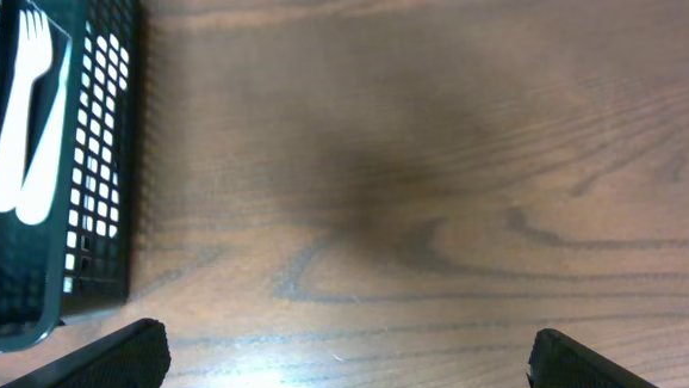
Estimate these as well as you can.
How far should you strafe to line up with the white fork located at (35, 39)? Measure in mm. Number only. Count left as positive. 253
How far should you strafe to line up with the white plastic utensil located at (37, 190)? Measure in mm. Number only. Count left as positive. 229
What is the projected distance from the fingertips to the white fork located at (35, 39) along the approach direction? Measure in mm. Number only. 267
Guess how far the white plastic utensil located at (37, 190) is from the lens. Measure in mm. Number only. 283
camera view, up or down, to get the fingers pointed at the white fork located at (35, 39) up
